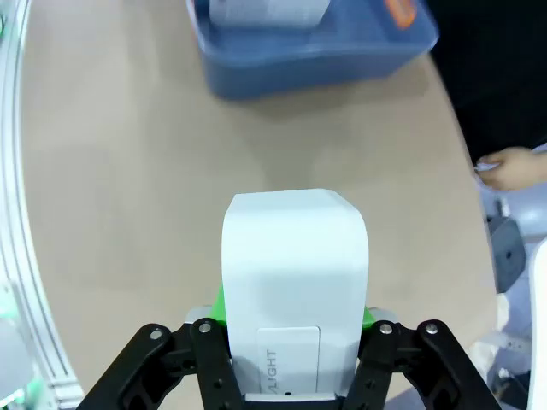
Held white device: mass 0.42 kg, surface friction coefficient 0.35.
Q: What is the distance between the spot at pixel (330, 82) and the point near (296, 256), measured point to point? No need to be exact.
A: The straight-line distance between the spot at pixel (330, 82) and the point near (296, 256) is 320 millimeters.
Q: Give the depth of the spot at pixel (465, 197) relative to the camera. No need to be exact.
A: From the lens, the spot at pixel (465, 197) is about 393 millimeters away.
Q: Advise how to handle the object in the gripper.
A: Grip its smooth sides gently but firmly, and avoid pressing the part marked LIGHT.
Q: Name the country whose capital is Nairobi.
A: Kenya
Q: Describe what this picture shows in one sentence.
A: A black gripper with green pads holds a white rounded device marked LIGHT above a beige table, with a blue bin at the top and part of a person's hand at the right.
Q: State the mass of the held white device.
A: The held white device has a mass of 0.42 kg.
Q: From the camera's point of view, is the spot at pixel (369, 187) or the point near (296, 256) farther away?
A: Comparing the point near (296, 256) with the spot at pixel (369, 187), the object at greater depth is the spot at pixel (369, 187).
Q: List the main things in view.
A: White device, black gripper, blue bin, beige table, person's hand
